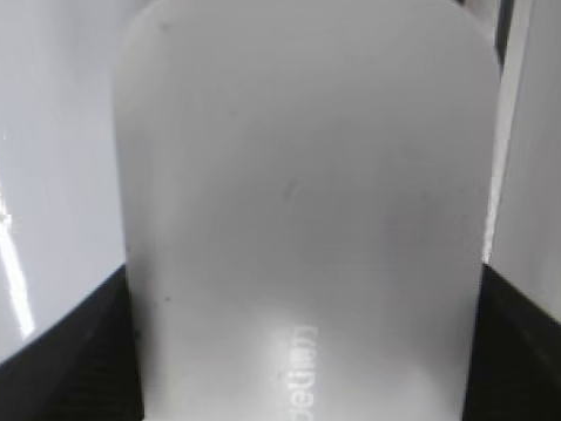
<question>Can you measure the point at column 559, row 40 to the eraser @ column 302, row 231 in mm? A rough figure will do.</question>
<answer>About 107 millimetres</answer>
<question>74 millimetres: is the point at column 559, row 40 farther than that from the camera?</question>
<answer>Yes</answer>
<question>Tell me how far into the scene the point at column 170, row 309 sits, measured from the camera. Use mm. A rough figure will do.</question>
<answer>About 105 millimetres</answer>
<question>So how far away from us is the point at column 317, row 119 in this picture in mm? A rough figure will do.</question>
<answer>About 91 millimetres</answer>
<question>Distance of the eraser @ column 302, row 231 from the lens in mm? A rough figure will do.</question>
<answer>About 98 millimetres</answer>
<question>Depth to the point at column 477, row 314, please. Use mm. A rough figure will do.</question>
<answer>About 101 millimetres</answer>
<question>For the log: distance between the point at column 377, row 276 and the point at column 426, row 332 in mm? A rough figure will do.</question>
<answer>About 15 millimetres</answer>
